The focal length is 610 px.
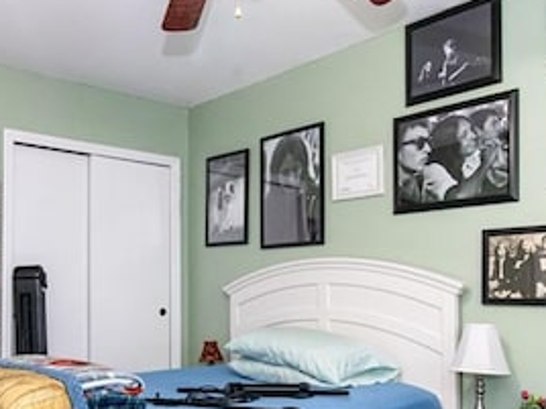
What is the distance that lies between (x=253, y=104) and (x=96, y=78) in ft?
3.24

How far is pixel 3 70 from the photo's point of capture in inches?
137

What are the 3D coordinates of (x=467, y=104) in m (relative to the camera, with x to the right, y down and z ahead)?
(0.84, -0.42, 3.02)

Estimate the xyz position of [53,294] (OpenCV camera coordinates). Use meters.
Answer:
(-1.33, 0.54, 3.54)

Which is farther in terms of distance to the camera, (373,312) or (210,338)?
(210,338)

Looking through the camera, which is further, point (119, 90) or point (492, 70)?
point (119, 90)

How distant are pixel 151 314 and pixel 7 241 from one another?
3.71ft

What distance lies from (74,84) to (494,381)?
113 inches

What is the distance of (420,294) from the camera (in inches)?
118

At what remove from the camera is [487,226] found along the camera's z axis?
290cm

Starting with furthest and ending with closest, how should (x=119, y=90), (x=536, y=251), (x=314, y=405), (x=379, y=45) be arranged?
(x=119, y=90), (x=379, y=45), (x=536, y=251), (x=314, y=405)

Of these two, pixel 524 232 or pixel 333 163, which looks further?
pixel 333 163

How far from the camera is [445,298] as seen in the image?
2929 mm

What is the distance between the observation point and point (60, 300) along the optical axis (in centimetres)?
357

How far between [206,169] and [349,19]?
1492 mm

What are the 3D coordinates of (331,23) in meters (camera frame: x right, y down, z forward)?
(0.25, -0.86, 3.24)

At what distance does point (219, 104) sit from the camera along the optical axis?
4.26 metres

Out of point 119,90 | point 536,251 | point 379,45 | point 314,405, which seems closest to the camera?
point 314,405

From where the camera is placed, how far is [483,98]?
297 cm

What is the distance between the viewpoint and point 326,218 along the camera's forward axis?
3.50 metres

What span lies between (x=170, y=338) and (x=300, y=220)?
1298mm

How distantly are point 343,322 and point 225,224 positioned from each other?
1.18 meters

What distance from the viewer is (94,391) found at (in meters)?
1.81
